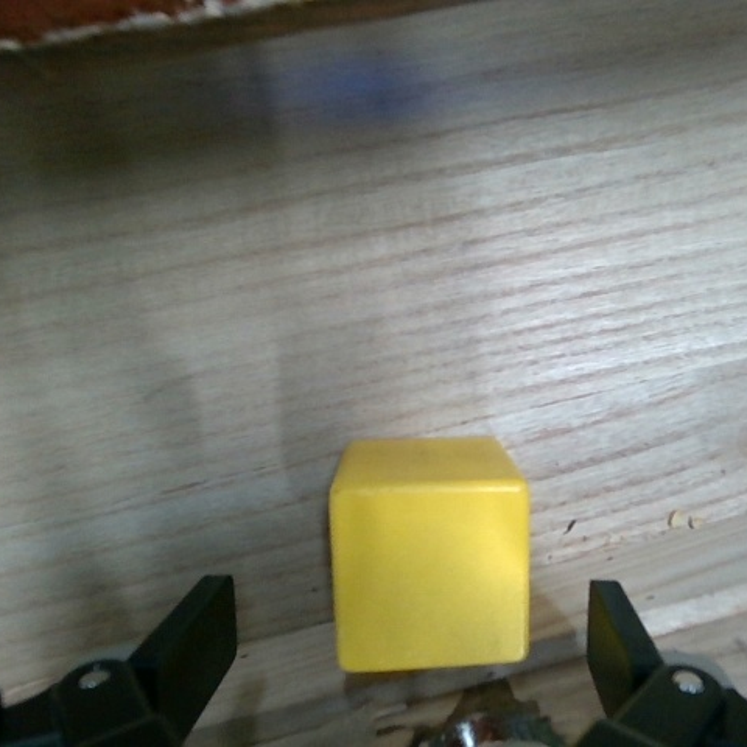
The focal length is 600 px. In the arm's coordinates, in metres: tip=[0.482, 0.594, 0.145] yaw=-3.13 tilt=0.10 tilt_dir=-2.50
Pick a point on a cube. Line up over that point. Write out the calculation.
Cube: pixel (430, 554)
Going straight down, the gripper lands at: (417, 595)
Gap right in the image ≈ 0.002 m
Gap up in the image ≈ 0.018 m
Image right, in the arm's axes = (cos(yaw), sin(yaw)) = (cos(-3.13), sin(-3.13)) = (-1.000, -0.012)
Image up, in the arm's axes = (-sin(yaw), cos(yaw)) = (0.012, -1.000)
Move = gap right * image right + gap up * image up = 0.002 * (-1.000, -0.012) + 0.018 * (0.012, -1.000) = (-0.002, -0.018) m
New position = tip + move = (0.482, 0.594) + (-0.002, -0.018) = (0.480, 0.576) m
Length of the move = sqrt((-0.002)^2 + (-0.018)^2) = 0.018 m
Lined up to begin with (within 0.02 m)? 0.018 < 0.02, so yes
